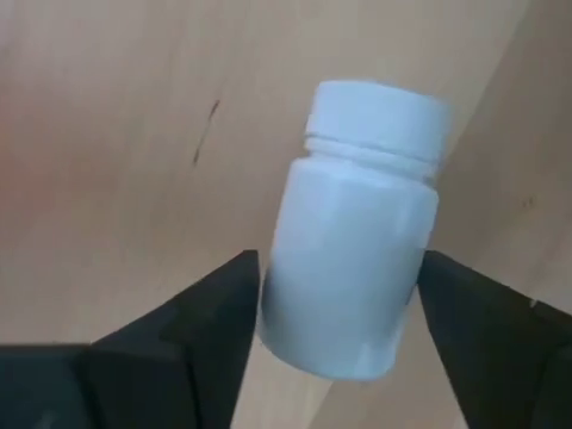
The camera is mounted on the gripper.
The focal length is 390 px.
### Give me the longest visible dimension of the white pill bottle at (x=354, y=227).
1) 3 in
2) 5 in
1

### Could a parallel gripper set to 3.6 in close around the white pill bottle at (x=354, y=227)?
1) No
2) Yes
2

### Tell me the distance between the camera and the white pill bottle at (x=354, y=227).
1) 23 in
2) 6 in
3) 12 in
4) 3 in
4

